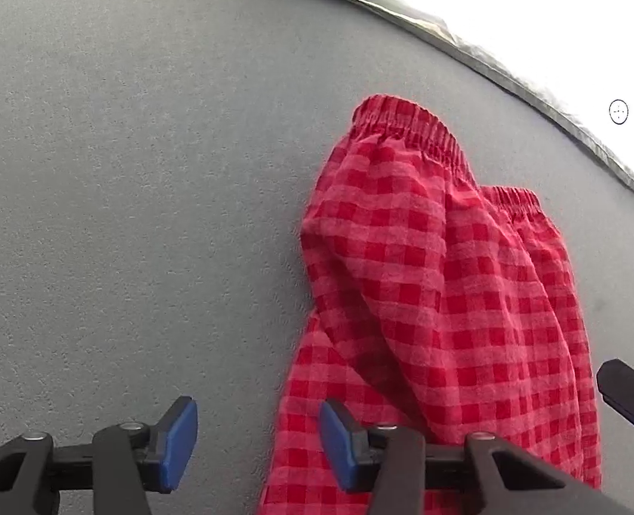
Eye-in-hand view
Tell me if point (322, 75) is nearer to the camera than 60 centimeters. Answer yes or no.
yes
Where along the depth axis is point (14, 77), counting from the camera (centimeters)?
about 18.1 centimeters
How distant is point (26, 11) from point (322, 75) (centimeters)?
about 19.1 centimeters
